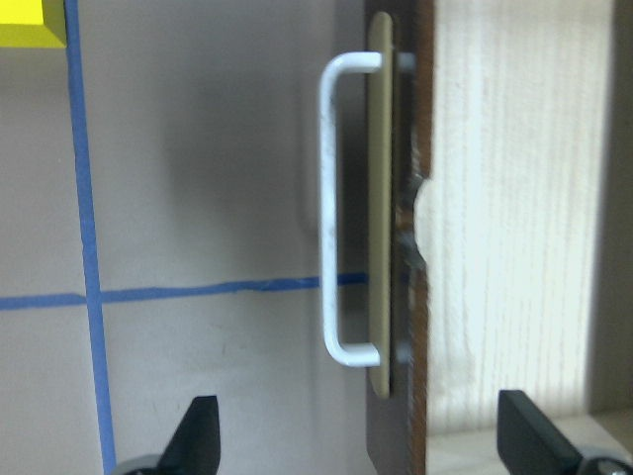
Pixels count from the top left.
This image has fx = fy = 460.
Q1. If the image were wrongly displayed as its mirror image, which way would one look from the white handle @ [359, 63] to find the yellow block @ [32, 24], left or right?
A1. right

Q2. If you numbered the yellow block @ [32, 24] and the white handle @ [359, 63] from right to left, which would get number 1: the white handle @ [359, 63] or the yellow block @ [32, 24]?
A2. the white handle

